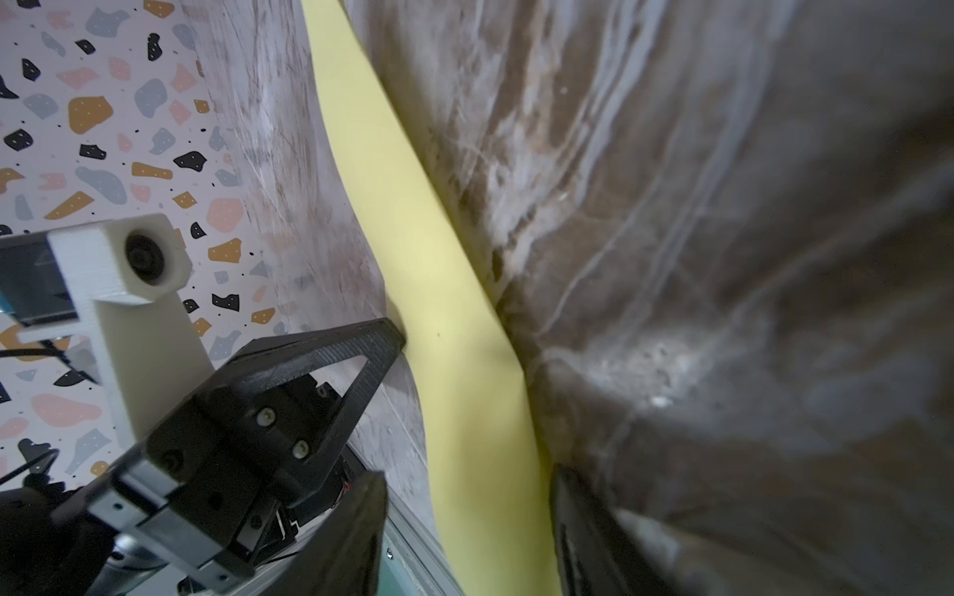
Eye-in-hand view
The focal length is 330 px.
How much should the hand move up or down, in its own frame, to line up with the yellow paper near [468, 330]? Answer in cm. 3.2 up
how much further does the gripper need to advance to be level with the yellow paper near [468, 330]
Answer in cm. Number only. 2.7
